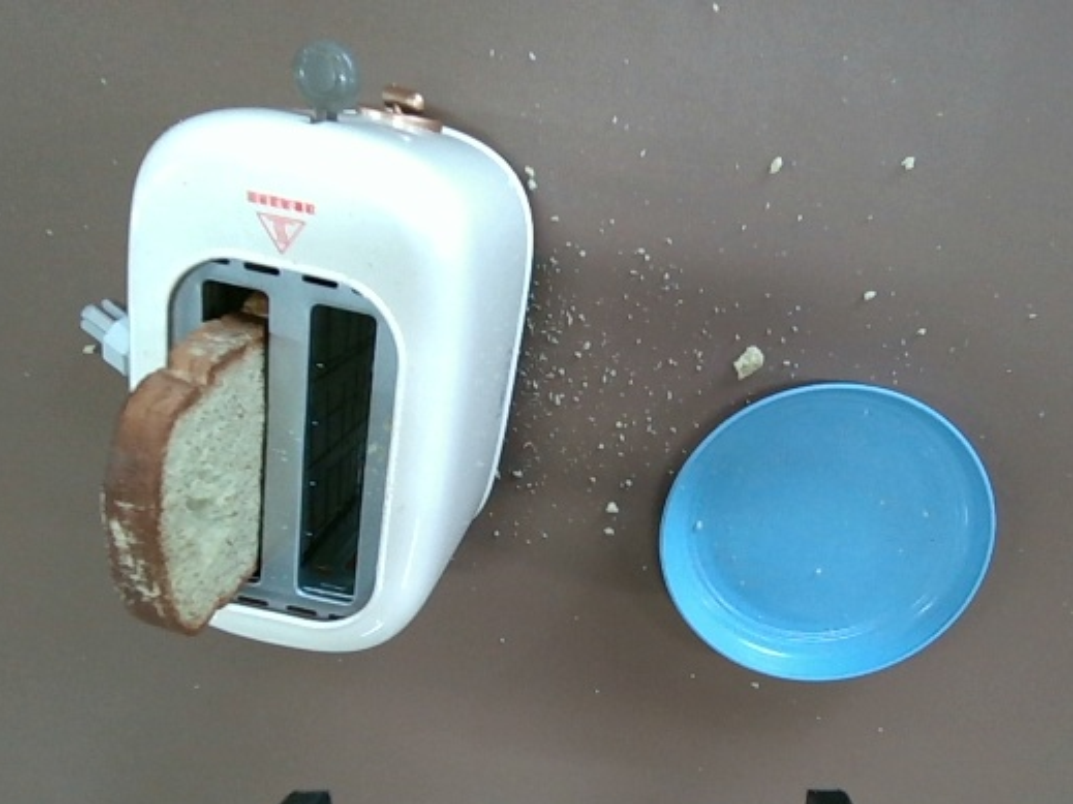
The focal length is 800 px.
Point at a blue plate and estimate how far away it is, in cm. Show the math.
Pixel: (830, 521)
Edge pixels: (677, 607), (977, 457)
Span in the image = √((977 − 677)² + (607 − 457)²) = 335 px
Actual span ≈ 19.7 cm
Depth = focal length × actual span / span in the image = 800 × 19.7 / 335 = 47.0 cm
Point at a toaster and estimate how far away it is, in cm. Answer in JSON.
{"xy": [379, 226], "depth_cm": 28.4}
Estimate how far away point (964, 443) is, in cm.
44.8
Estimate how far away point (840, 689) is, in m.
0.550
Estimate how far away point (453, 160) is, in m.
0.333
